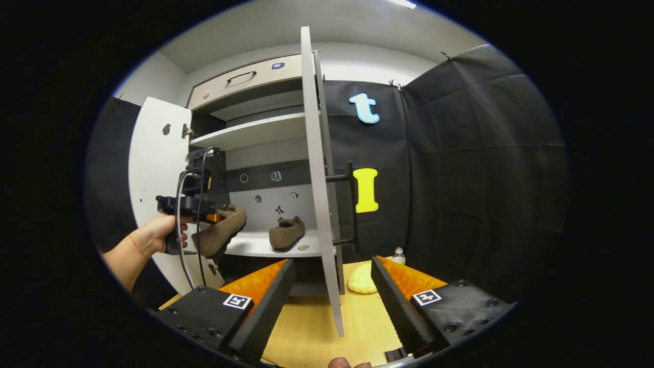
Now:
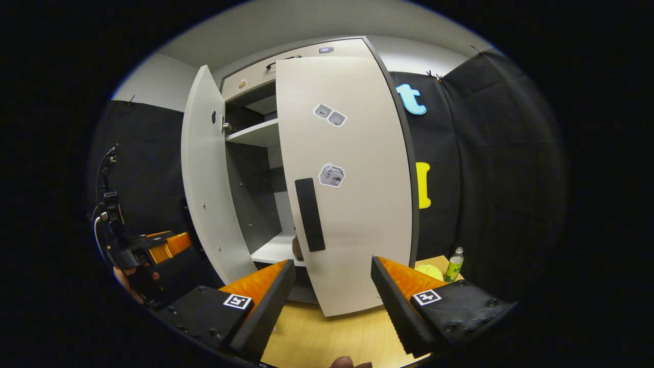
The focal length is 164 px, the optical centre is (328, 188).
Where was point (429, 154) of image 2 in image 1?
[378, 160]
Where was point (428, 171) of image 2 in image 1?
[376, 177]
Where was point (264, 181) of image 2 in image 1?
[220, 181]
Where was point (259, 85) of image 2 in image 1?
[221, 96]
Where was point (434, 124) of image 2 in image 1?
[386, 132]
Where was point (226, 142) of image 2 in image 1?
[189, 146]
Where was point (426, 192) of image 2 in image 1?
[373, 197]
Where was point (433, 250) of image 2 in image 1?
[384, 251]
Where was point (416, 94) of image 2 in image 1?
[371, 103]
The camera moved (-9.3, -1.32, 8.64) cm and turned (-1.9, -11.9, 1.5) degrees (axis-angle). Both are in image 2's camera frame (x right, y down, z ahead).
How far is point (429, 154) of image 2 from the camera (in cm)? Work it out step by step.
Match in image 1: (378, 160)
Lens distortion: too large to triangulate
Estimated depth ~ 86.4 cm
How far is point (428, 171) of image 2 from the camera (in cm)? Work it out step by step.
Match in image 1: (376, 177)
Lens distortion: too large to triangulate
Estimated depth ~ 87.6 cm
